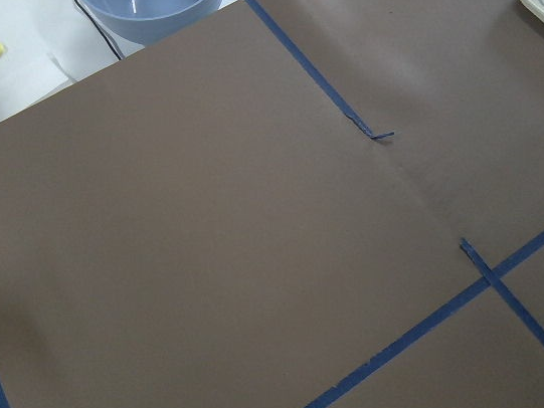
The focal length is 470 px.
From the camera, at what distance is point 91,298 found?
0.409 metres

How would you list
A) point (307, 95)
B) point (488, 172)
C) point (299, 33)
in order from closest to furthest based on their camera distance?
point (488, 172)
point (307, 95)
point (299, 33)

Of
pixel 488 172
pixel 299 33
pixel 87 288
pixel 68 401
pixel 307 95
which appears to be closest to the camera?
pixel 68 401

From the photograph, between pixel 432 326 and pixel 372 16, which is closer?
pixel 432 326

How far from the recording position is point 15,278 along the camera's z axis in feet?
1.369

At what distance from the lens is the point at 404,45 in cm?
50.8

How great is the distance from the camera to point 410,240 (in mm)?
424

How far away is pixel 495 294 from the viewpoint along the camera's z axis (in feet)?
1.326

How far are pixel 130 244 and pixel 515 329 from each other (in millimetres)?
341

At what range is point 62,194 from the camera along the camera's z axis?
17.64 inches

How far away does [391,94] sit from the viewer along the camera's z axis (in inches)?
19.05

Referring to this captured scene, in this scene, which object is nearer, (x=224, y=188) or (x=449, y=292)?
(x=449, y=292)

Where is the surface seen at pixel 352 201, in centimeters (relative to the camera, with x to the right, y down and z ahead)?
(7.5, -0.2, 44.0)

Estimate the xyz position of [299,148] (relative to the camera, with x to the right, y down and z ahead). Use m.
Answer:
(0.027, -0.055, 0.462)

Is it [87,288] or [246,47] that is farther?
[246,47]

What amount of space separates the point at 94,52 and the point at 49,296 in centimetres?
36.6

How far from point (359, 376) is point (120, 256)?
0.761 feet

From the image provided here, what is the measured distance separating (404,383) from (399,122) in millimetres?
246

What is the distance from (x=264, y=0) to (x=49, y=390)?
45.1 centimetres

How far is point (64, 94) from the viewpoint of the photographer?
49.2 cm

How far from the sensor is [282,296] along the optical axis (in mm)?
407

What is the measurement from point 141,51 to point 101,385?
0.342 metres

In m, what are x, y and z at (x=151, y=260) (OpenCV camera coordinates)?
(-0.109, 0.051, 0.421)
